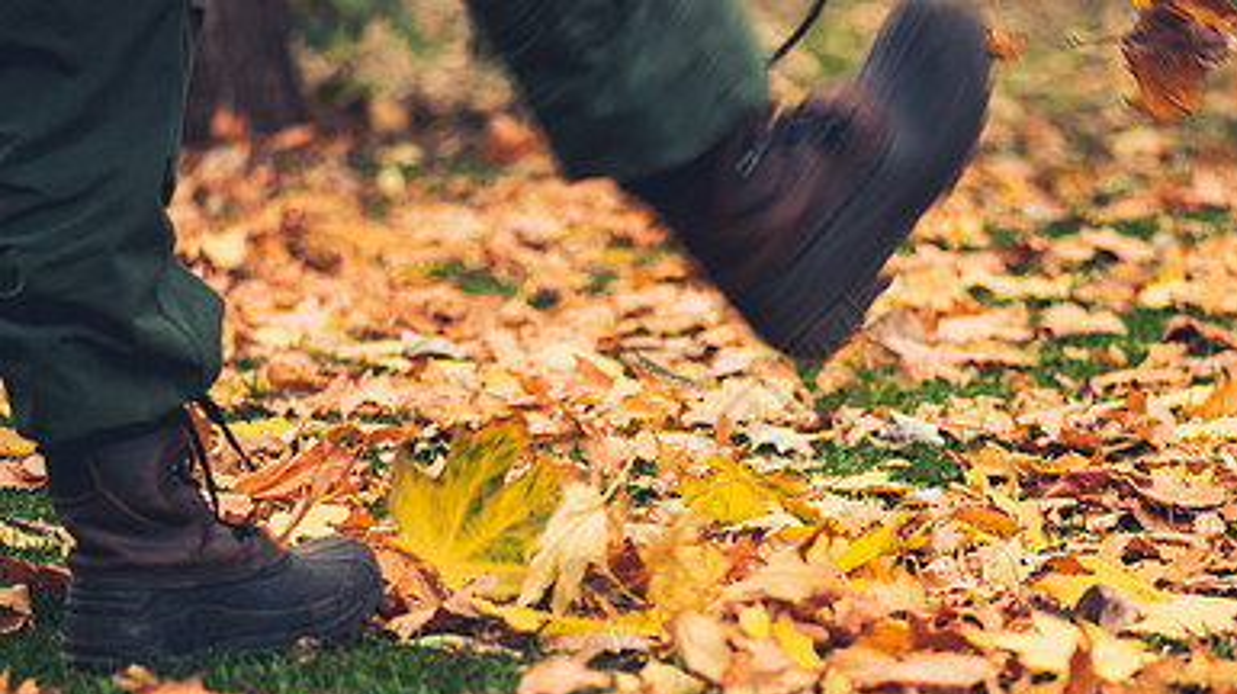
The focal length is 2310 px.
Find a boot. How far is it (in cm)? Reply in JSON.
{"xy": [187, 563], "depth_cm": 211.3}
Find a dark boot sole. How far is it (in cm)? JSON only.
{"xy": [207, 621], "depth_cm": 212.7}
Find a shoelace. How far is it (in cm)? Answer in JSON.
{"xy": [204, 454], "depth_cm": 216.4}
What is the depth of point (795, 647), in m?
2.063
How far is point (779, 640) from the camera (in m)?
2.068
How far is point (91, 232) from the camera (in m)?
1.946
